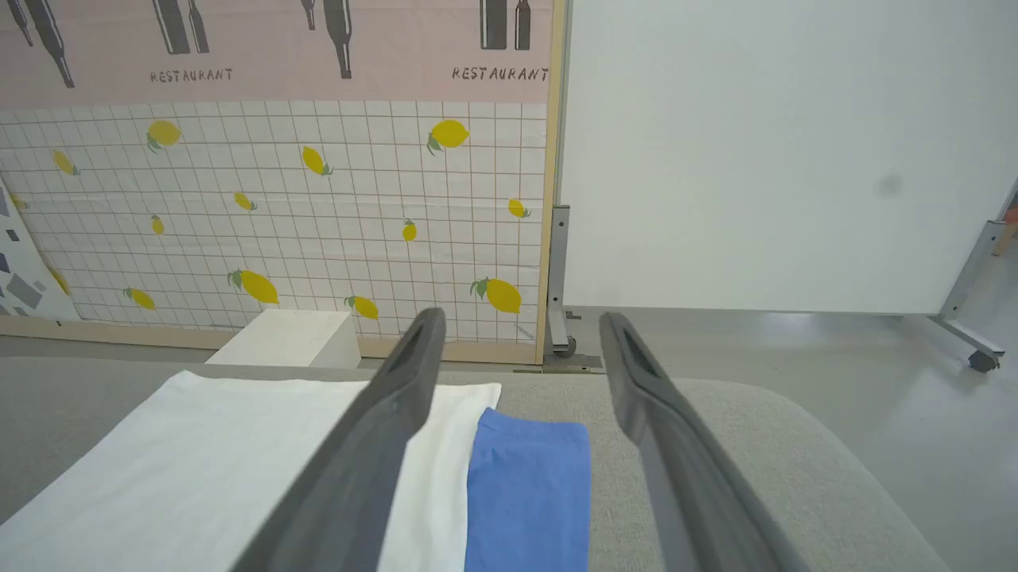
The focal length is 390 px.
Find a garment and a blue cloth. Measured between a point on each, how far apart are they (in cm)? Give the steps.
Garment: at (161, 503), depth ≈ 28.4 cm
Blue cloth: at (528, 475), depth ≈ 30.8 cm
Offset across the image ≈ 27.9 cm
Depth offset = 30.8 - 28.4 = 2.4 cm
Distance = sqrt(offset across the image^2 + depth offset^2) = sqrt(27.9^2 + 2.4^2) = 28.0 cm
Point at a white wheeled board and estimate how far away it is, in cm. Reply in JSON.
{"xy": [790, 148], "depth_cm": 88.6}
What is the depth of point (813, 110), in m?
0.848
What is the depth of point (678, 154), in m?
0.909
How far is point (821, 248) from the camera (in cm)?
99.4
